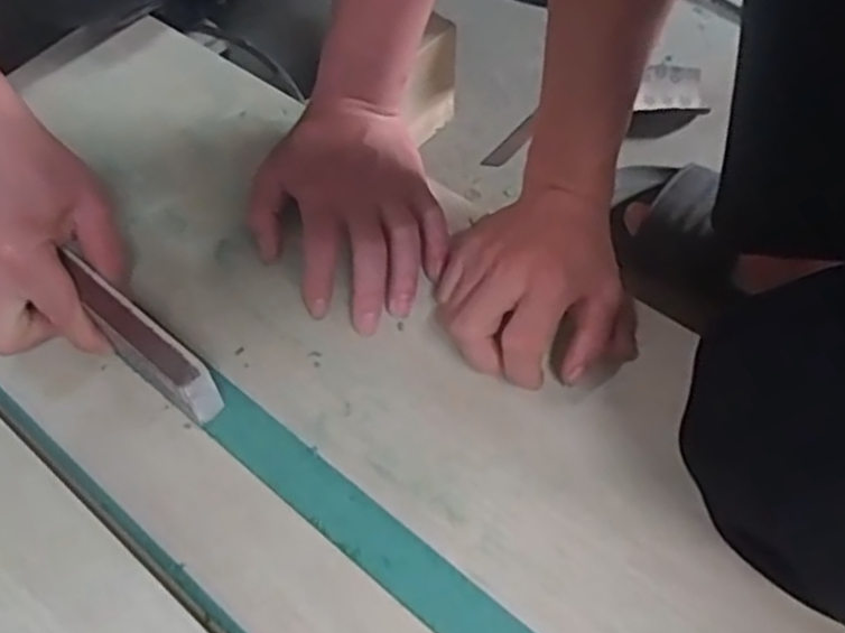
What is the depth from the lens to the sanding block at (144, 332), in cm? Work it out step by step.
Edges: (58, 254), (222, 397)
True size parallel to the image plane ≈ 12.4 cm
Size in the image = √((222 - 58)² + (397 - 254)²) = 218 px
Focal length ≈ 790 px
Distance = focal length × true size / size in the image = 790 × 12.4 / 218 = 44.9 cm
